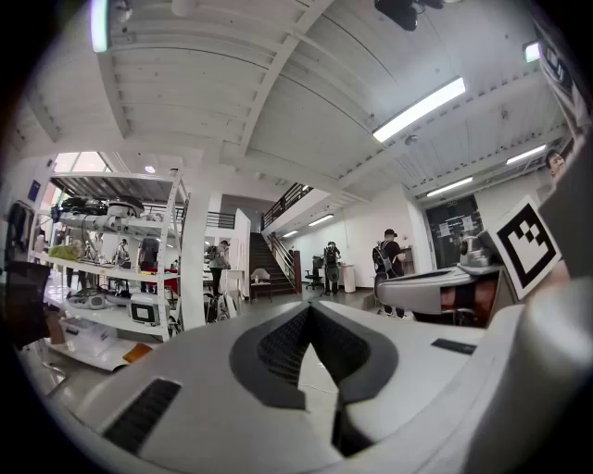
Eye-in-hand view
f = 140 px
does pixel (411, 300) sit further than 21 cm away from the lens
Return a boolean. false
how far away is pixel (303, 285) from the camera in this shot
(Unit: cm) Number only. 472.0
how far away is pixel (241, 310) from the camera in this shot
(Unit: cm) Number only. 214.6
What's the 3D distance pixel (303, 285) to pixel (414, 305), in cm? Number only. 494.4
